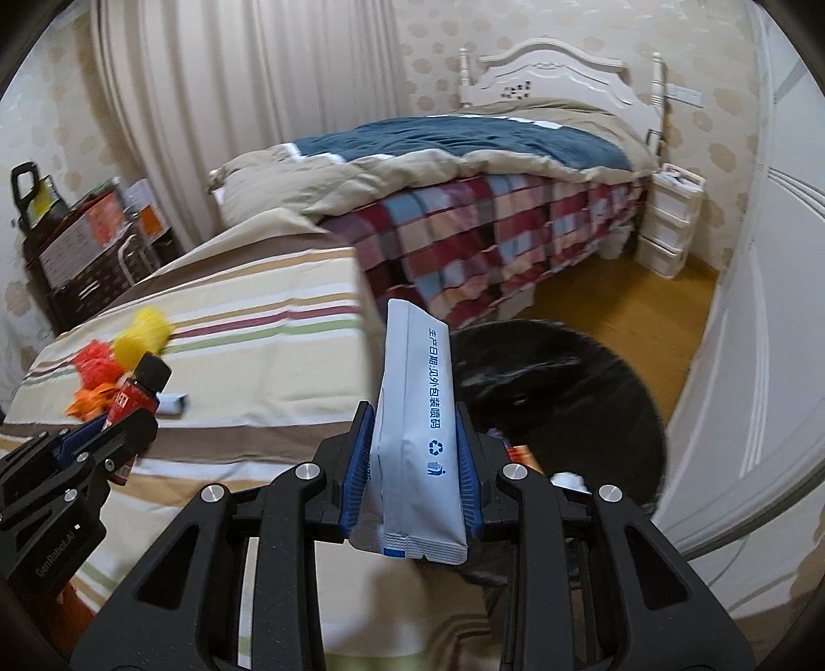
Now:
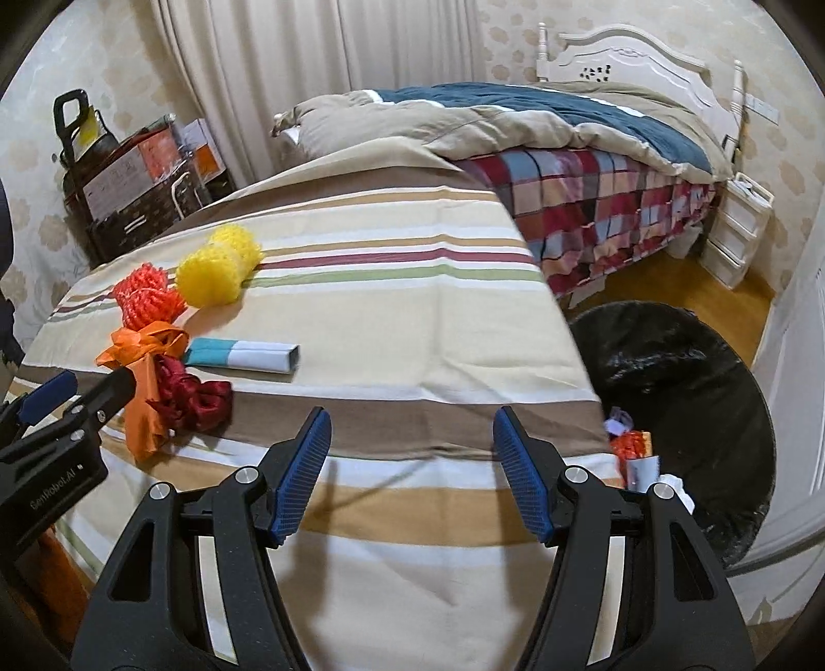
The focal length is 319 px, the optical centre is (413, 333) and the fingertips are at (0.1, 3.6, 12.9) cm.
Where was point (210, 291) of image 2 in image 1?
[136, 360]
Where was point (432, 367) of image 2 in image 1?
[256, 403]
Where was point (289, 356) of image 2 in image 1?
[180, 402]
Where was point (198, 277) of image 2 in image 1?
[127, 350]
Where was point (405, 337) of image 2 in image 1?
[246, 383]
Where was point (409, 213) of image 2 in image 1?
[276, 280]
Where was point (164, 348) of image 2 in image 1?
[109, 402]
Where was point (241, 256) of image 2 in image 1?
[156, 331]
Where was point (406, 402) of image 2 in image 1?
[235, 427]
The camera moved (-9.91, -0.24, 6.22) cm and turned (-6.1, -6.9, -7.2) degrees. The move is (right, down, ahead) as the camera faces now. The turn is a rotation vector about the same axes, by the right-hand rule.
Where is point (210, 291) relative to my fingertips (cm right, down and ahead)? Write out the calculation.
In image 1: (136, 360)
Lens distortion: too large to triangulate
Depth by eye ≈ 19.8 cm
Right of the camera ≈ -14.9 cm
Down from the camera ≈ -3.0 cm
From the fingertips = (right, down, depth) − fingertips = (-14.9, -3.0, 19.8) − (0.1, 3.6, 12.9) = (-15.0, -6.6, 6.9) cm
Would closing now pinch that exact spot? no
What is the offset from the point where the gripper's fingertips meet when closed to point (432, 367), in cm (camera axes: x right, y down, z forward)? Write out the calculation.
In image 1: (256, 403)
Lens distortion: too large to triangulate
Depth by eye ≈ 15.6 cm
Right of the camera = (x − centre x) × depth ÷ focal length = (432 − 413) × 15.6 ÷ 319 = 0.9 cm
Down from the camera = (y − centre y) × depth ÷ focal length = (367 − 333) × 15.6 ÷ 319 = 1.7 cm
From the fingertips = (right, down, depth) − fingertips = (0.9, 1.7, 15.6) − (0.1, 3.6, 12.9) = (0.8, -1.9, 2.7) cm
Would closing now pinch that exact spot? no
